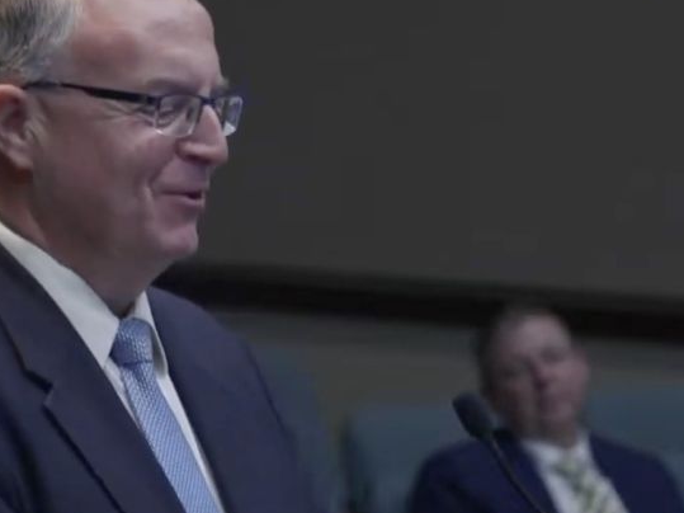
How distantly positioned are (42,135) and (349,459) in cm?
568

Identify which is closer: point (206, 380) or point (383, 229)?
point (206, 380)

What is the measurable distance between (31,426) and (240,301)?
25.8ft

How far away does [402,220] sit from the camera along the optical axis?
1130 centimetres

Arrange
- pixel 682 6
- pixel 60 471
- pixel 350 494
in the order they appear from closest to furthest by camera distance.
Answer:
pixel 60 471 → pixel 350 494 → pixel 682 6

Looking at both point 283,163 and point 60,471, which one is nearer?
point 60,471

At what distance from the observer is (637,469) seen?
8666mm

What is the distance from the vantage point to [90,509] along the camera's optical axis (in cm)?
355

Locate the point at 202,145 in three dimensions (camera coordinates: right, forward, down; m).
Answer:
(-0.11, 3.66, -0.09)

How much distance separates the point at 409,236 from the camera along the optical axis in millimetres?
11290

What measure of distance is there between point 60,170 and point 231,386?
1.41ft

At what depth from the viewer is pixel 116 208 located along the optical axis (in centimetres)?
364

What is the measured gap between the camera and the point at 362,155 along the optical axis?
11.3 m

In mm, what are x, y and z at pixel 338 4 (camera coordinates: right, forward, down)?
(-9, 11263, -610)

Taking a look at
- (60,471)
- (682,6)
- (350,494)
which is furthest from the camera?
(682,6)

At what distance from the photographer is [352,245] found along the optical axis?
37.2 ft

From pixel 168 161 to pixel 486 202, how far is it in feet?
24.9

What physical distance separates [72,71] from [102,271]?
0.17 m

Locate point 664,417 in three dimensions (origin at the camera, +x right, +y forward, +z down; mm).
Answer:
(681, 9808, 339)

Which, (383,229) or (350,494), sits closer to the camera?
(350,494)

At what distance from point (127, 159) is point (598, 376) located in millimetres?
7518

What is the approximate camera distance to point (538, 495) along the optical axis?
8375mm

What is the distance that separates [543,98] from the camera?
11.1 metres
